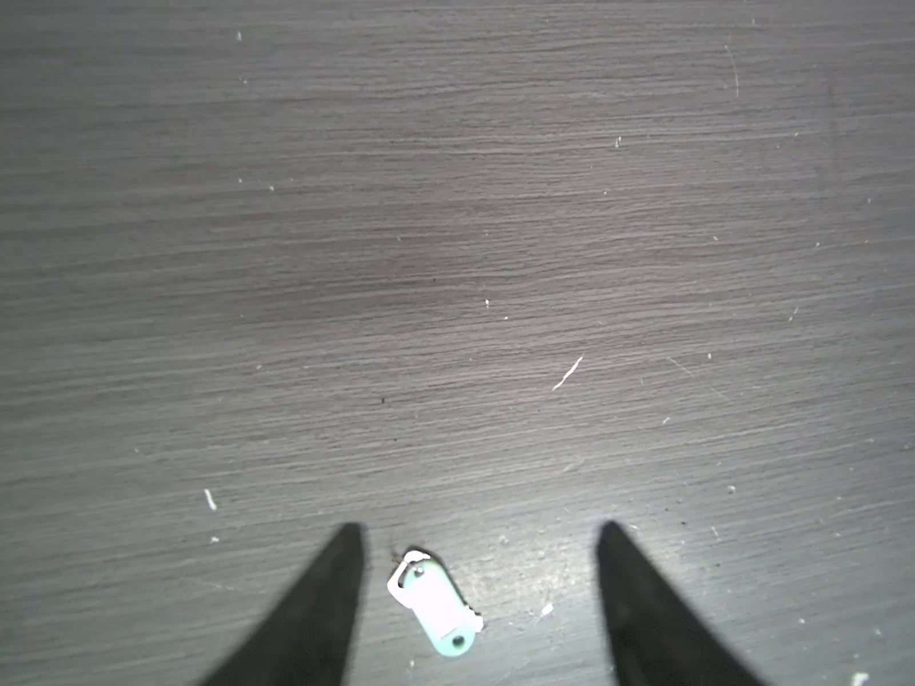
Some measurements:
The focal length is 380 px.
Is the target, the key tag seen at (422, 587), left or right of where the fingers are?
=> left
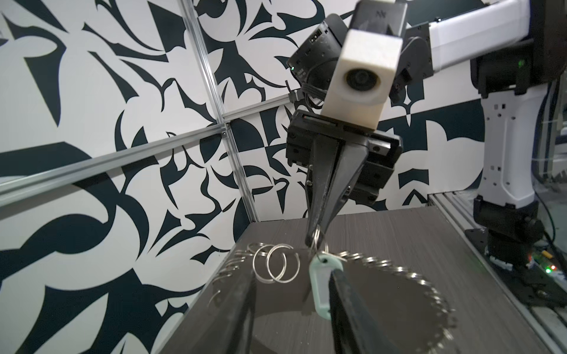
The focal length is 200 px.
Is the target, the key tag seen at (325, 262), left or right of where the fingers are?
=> right
